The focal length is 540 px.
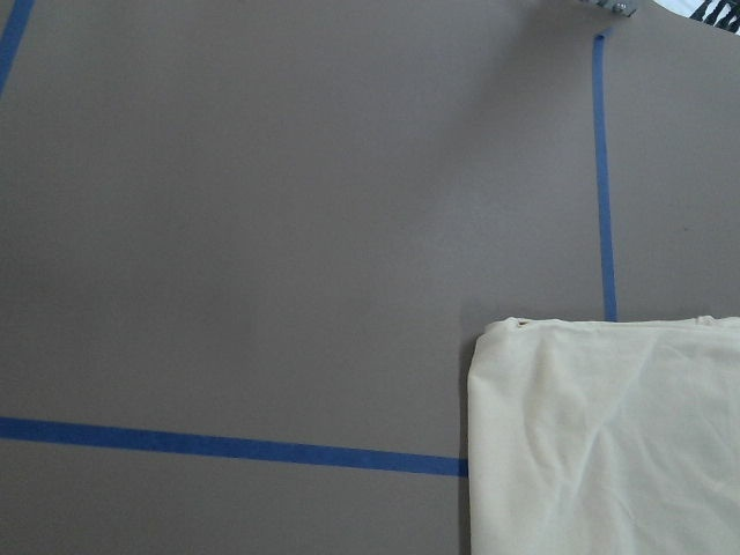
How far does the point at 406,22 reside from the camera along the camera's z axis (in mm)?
391

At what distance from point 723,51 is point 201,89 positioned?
452 millimetres

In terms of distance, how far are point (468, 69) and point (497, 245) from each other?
137 millimetres

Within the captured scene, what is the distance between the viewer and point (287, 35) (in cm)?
36.2

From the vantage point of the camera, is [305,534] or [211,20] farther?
[211,20]

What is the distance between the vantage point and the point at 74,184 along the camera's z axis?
297mm

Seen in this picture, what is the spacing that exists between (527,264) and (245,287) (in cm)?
18.5

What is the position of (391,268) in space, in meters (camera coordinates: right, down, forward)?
(0.013, -0.007, 0.332)

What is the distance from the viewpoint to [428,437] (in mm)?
308

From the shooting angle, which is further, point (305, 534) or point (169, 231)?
point (169, 231)

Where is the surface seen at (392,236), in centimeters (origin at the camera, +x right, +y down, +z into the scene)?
(1.4, -2.8, 33.9)

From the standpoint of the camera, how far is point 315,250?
322 mm

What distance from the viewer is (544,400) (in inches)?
13.13

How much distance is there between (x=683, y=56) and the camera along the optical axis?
0.462 m

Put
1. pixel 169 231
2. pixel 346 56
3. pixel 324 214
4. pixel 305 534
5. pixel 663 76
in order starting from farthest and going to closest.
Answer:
1. pixel 663 76
2. pixel 346 56
3. pixel 324 214
4. pixel 169 231
5. pixel 305 534

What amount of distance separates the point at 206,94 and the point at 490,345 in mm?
235

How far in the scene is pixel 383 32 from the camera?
15.07 inches

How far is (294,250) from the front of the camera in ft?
1.046

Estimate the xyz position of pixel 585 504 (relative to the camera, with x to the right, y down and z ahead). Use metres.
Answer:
(0.128, 0.133, 0.319)

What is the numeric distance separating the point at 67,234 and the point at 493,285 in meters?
0.251

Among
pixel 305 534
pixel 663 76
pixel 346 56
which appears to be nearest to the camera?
pixel 305 534

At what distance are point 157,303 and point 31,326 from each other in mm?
61
